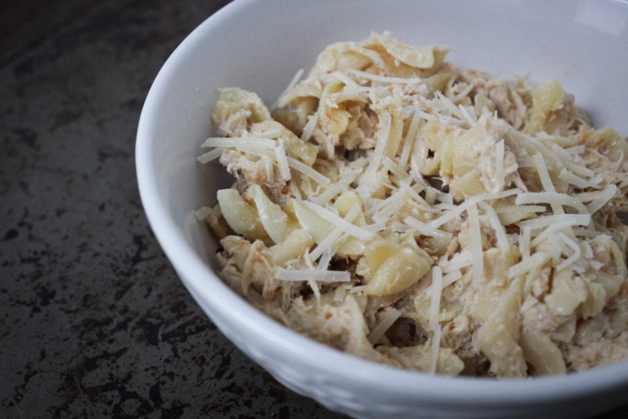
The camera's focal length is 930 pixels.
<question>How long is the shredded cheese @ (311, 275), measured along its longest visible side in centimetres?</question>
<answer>2.0 centimeters</answer>
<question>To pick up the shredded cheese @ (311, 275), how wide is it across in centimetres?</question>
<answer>0.3 centimeters</answer>
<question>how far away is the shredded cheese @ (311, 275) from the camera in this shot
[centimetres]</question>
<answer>24.7 centimeters</answer>
